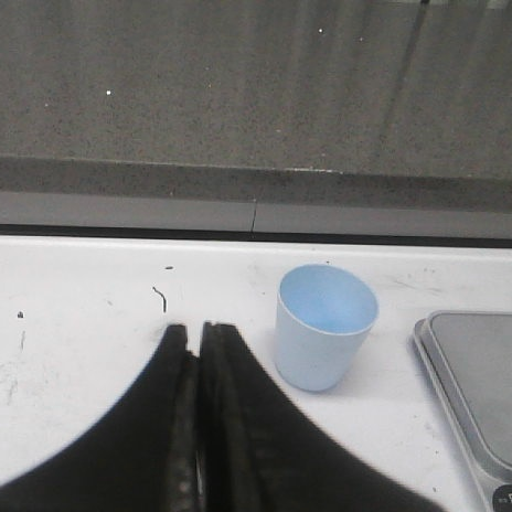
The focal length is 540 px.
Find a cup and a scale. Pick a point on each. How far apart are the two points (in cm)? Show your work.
Cup: pixel (327, 306), depth ≈ 45.2 cm
Scale: pixel (491, 361), depth ≈ 42.8 cm
Gap across the image ≈ 12.9 cm
Depth gap = 45.2 - 42.8 = 2.4 cm
Straight-line distance = √(gap across the image² + depth gap²) = √(12.9² + 2.4²) = 13.1 cm
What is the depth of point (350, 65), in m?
0.753
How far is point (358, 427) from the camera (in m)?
0.417
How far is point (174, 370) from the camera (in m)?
0.098
